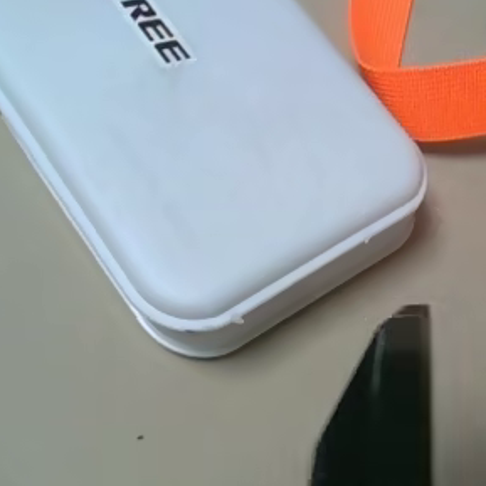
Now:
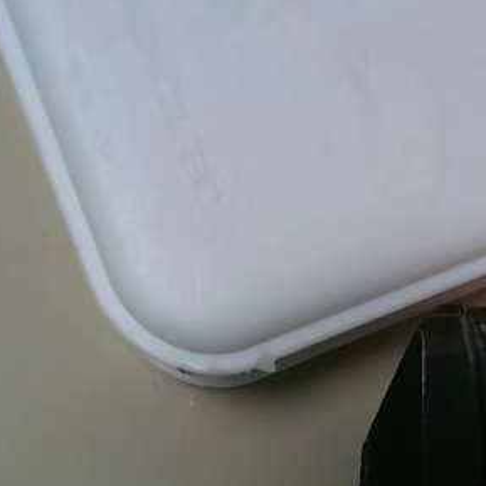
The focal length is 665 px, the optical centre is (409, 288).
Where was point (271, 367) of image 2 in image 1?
[241, 320]
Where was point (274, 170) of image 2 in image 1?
[216, 200]
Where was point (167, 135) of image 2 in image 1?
[149, 196]
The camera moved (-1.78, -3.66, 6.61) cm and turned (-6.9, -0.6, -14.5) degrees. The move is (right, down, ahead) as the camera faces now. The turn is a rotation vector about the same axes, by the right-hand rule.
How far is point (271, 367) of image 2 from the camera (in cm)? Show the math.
Same point in image 1: (241, 320)
Lens distortion: small
Corrected for the turn = (241, 320) rotated by (6.9, 0.6, 14.5) degrees = (255, 198)
Disparity in y = 198 - 367 = -169 px
Pixels from centre = 198 - 288 = -90 px
Depth = (focal length * move down - pixels from centre * move ahead) / disparity = (665 * (-3.66) - (-90) * 6.61) / (-169) = (-2433.9 - (-594.9)) / (-169) = -1839 / (-169) = 10.9 cm
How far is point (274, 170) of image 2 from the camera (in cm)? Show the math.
Same point in image 1: (216, 200)
Lens distortion: small
Corrected for the turn = (216, 200) rotated by (6.9, 0.6, 14.5) degrees = (257, 72)
Disparity in y = 72 - 170 = -98 px
Pixels from centre = 72 - 288 = -216 px
Depth = (focal length * move down - pixels from centre * move ahead) / disparity = (665 * (-3.66) - (-216) * 6.61) / (-98) = (-2433.9 - (-1427.76)) / (-98) = -1006.14 / (-98) = 10.3 cm
